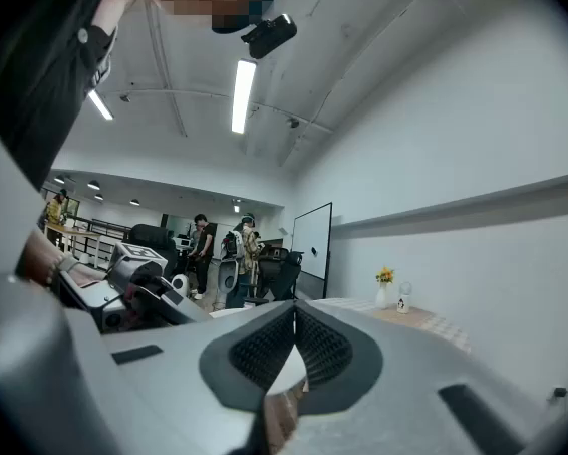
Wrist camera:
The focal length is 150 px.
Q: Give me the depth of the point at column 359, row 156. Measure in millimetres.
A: 1462mm.
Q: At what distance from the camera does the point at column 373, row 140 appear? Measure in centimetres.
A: 124.6cm.
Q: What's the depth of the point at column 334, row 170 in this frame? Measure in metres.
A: 1.969m.
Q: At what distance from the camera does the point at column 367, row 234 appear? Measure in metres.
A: 1.418m.
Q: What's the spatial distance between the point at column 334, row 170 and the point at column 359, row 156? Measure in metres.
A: 0.522m.
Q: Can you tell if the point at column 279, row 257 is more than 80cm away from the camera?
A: Yes.
